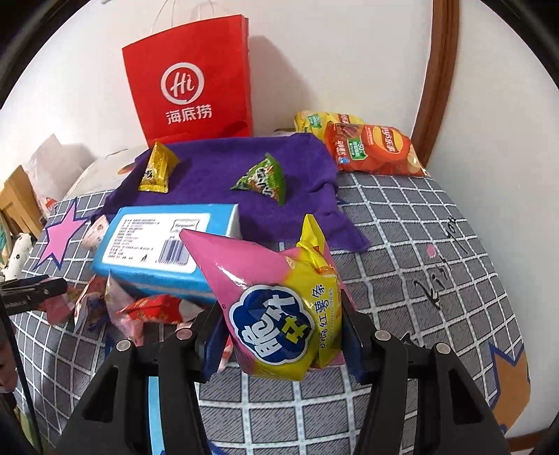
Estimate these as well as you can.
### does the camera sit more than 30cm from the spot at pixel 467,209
Yes

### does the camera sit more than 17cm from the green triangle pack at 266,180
Yes

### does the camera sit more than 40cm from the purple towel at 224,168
No

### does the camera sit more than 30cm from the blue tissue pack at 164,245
No

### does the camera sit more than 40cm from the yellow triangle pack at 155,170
No

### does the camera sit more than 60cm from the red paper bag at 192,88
No

